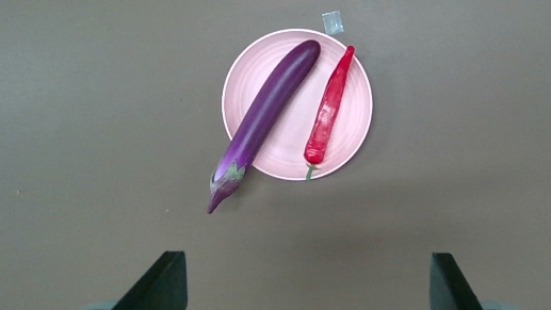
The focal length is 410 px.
What is the projected distance from the fingertips to the eggplant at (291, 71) along the approach direction?
A) 110.8 cm B) 63.3 cm C) 20.7 cm D) 36.2 cm
=> D
Give the up/down error between the gripper's forward axis and the eggplant, measured in the wrist camera view.
A) up 7.3 cm B) down 7.3 cm
=> A
fingertips to the chili pepper at (314, 151) under 30 cm?
A) Yes B) No
=> B
How far to go forward till I'm level with the pink plate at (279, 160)?
A) 65.4 cm B) 38.1 cm
=> B
Exercise: find the lateral displacement from the fingertips to the eggplant.
A) right 4.6 cm B) left 4.6 cm
=> B
Identify whether the pink plate is left or right of the gripper in the image.
A) right B) left
=> B
